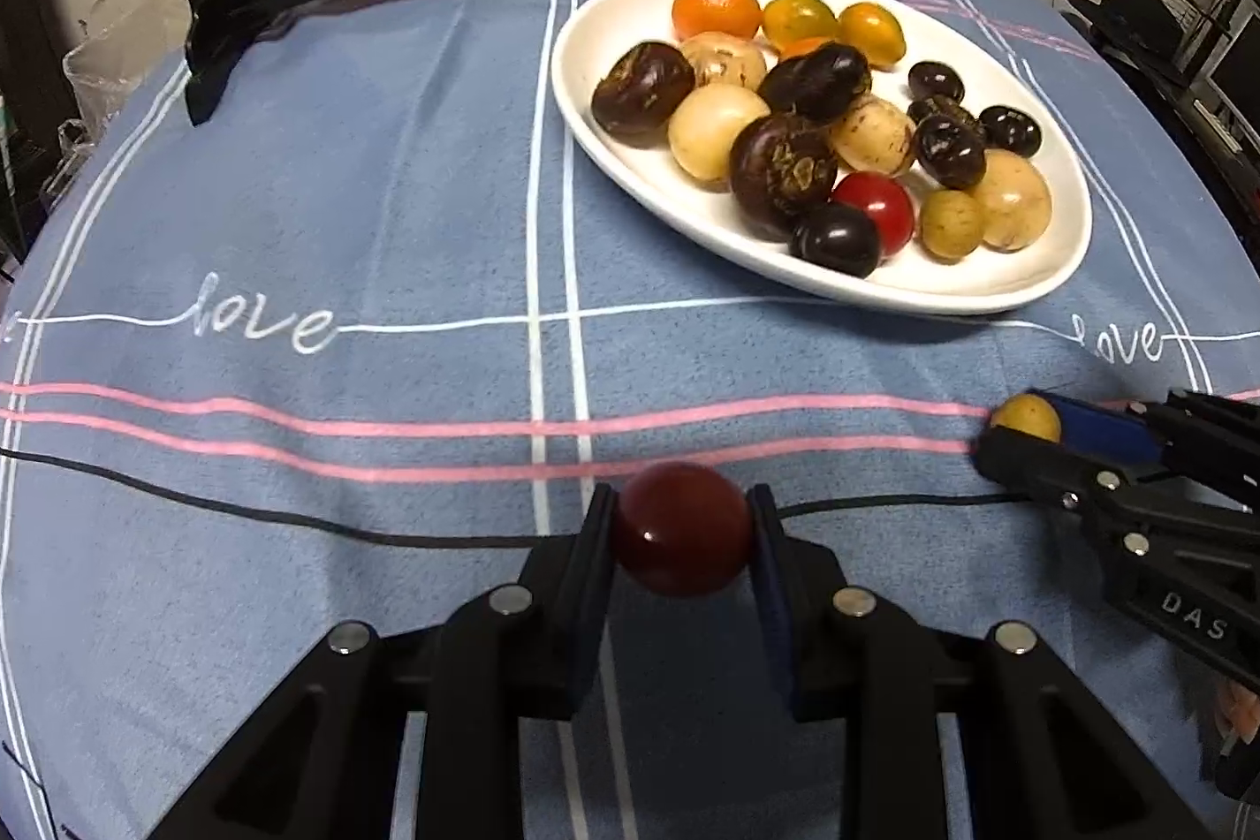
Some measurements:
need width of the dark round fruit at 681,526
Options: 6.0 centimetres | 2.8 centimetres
2.8 centimetres

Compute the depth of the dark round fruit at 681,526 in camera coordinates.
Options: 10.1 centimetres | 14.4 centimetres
10.1 centimetres

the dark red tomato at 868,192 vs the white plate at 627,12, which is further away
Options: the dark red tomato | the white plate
the white plate

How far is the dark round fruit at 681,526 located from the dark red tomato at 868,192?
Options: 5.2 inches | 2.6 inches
5.2 inches

